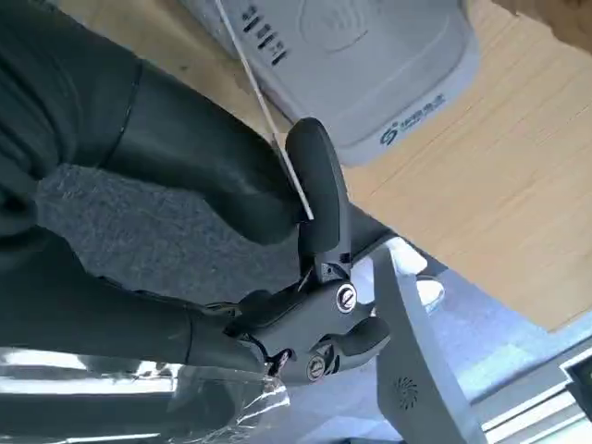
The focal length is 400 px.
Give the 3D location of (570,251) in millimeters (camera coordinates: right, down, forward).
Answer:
(263, 28, 367)

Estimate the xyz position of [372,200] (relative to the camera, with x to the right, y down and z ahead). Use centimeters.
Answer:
(5.0, -1.4, 26.1)

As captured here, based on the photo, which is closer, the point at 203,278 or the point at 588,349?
the point at 203,278

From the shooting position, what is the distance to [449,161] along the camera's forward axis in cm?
25.2

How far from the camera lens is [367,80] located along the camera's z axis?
170 mm

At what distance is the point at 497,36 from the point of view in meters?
0.198

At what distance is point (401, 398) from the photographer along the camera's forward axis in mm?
1173

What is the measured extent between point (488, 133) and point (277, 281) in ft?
4.266

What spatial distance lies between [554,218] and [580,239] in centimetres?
6.0

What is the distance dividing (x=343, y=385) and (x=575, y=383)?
2.045 metres

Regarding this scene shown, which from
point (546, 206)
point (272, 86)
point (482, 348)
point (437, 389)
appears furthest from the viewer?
point (482, 348)

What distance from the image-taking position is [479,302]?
203.5 centimetres

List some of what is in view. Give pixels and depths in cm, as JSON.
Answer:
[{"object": "sensor", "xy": [340, 55], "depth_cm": 16.0}]

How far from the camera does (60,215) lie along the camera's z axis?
1081 mm

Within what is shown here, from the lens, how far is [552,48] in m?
0.211

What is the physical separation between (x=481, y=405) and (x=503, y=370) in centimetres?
54.3

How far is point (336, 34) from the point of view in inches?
6.06

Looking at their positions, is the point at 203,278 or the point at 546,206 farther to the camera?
the point at 203,278
